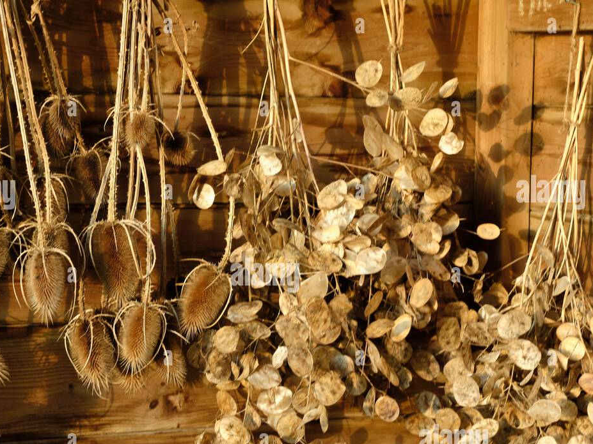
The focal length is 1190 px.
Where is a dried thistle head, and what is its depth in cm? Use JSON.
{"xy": [45, 270], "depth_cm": 94.7}
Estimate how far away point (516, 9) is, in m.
1.061
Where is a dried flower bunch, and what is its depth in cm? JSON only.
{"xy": [553, 372], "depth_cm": 102.0}
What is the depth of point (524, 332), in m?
1.011
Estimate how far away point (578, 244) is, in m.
1.074
